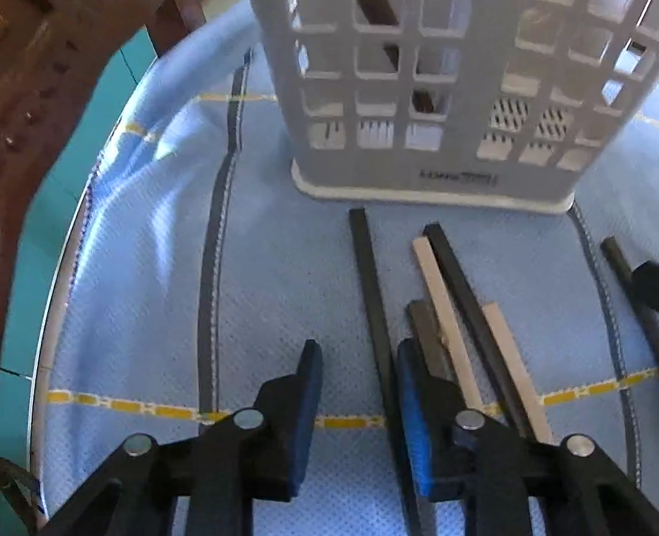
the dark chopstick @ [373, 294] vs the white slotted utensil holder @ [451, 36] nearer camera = the white slotted utensil holder
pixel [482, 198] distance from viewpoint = 16.2 cm
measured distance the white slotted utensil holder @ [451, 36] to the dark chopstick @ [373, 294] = 9.8 cm
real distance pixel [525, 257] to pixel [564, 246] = 2.5 cm
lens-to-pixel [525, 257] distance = 15.1 cm
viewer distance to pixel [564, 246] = 15.2 cm
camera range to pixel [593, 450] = 5.9 cm
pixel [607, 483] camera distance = 5.0 cm
